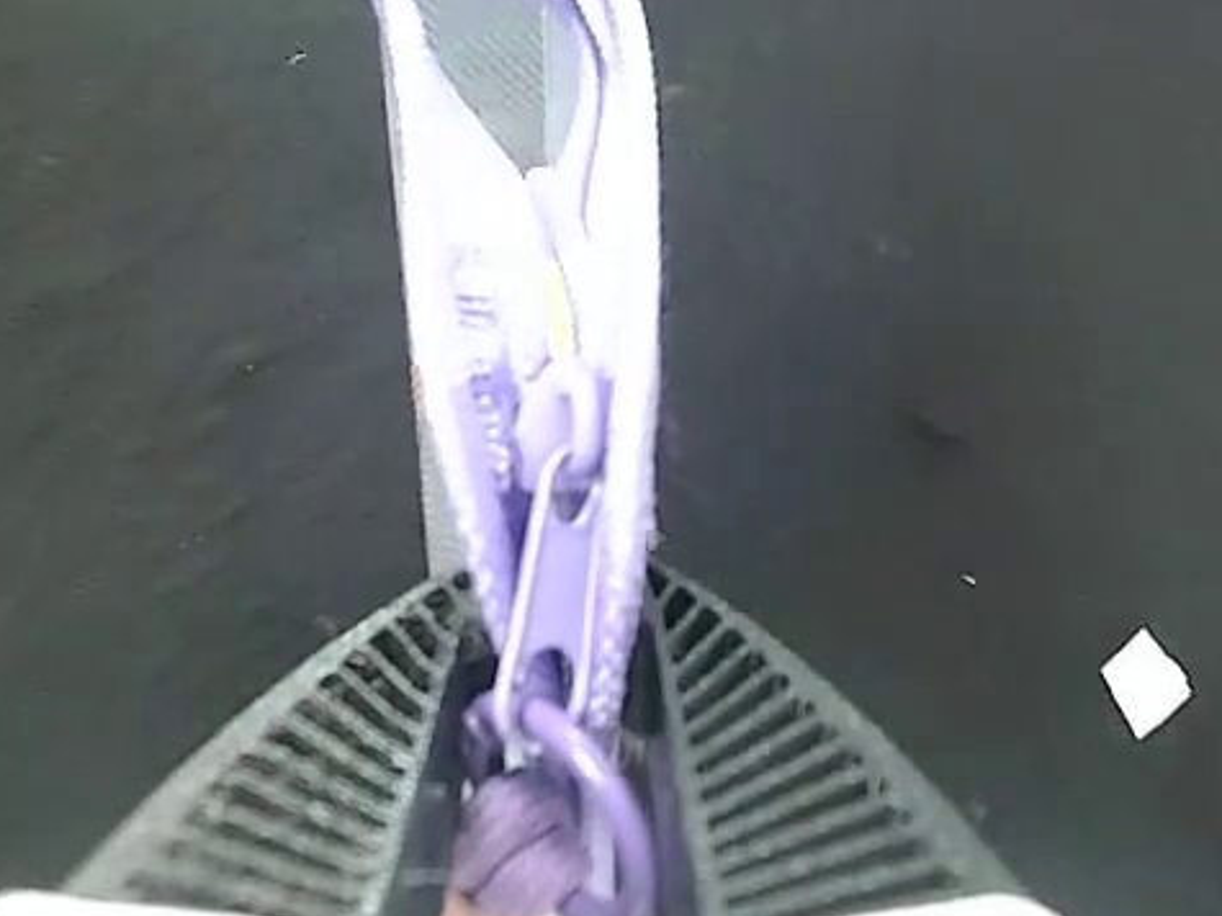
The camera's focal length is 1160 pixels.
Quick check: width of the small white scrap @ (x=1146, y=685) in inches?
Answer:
1.0
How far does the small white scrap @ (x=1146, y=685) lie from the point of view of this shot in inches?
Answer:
13.6
